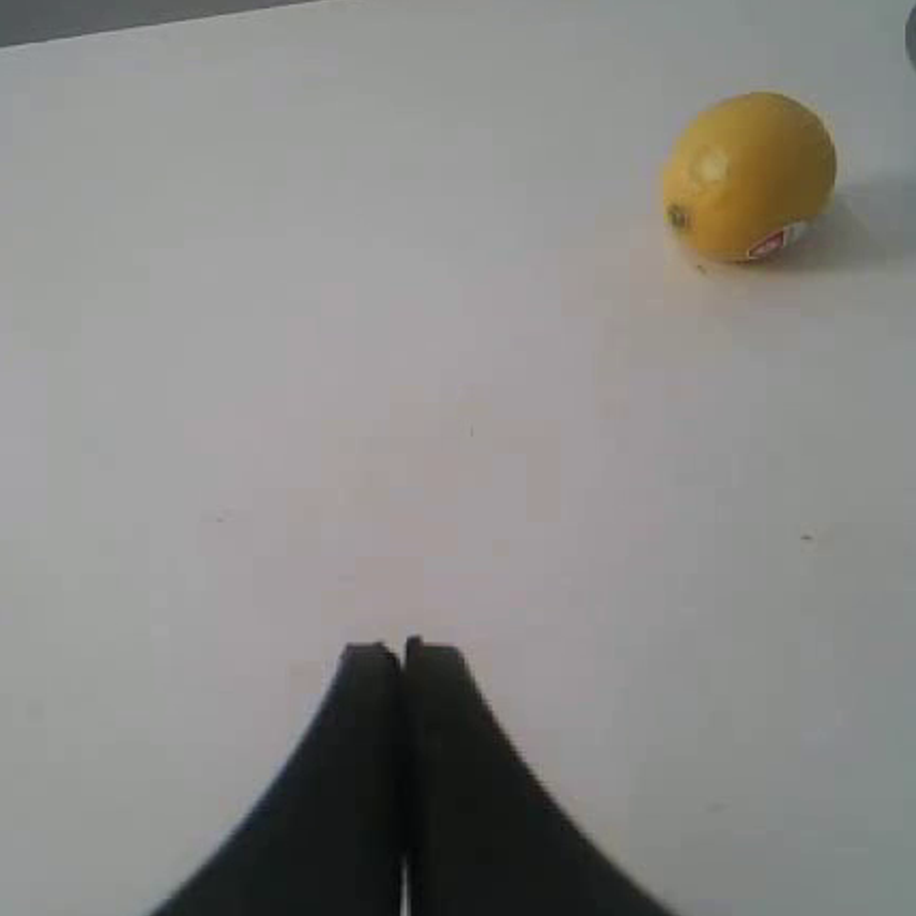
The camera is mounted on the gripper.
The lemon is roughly 2.1 inches across.
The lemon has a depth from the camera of 14.2 inches.
